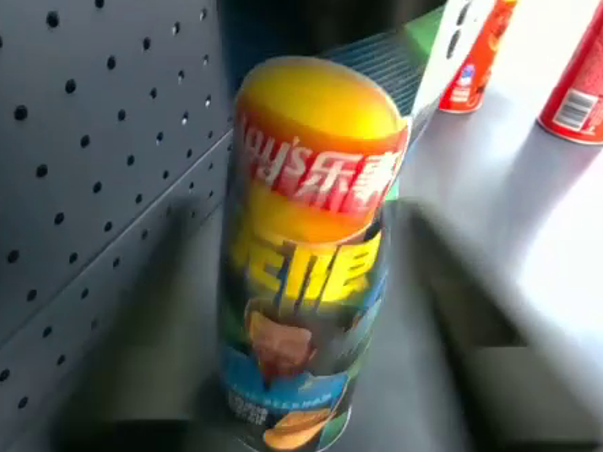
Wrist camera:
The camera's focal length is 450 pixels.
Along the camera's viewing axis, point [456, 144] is 43.3 cm out.
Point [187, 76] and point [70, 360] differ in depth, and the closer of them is point [70, 360].
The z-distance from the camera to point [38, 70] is 17.8 cm.
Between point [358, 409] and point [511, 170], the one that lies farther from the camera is point [511, 170].
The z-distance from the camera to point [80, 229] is 21.8 cm.
